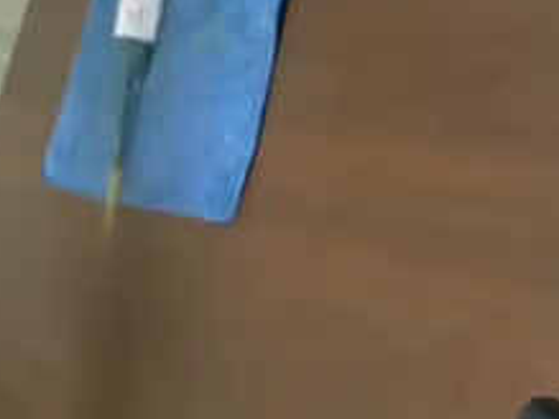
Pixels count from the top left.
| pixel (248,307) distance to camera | 418 millimetres |
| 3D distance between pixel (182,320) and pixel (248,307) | 60 millimetres |
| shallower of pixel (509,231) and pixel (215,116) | pixel (509,231) |
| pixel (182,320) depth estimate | 463 millimetres |
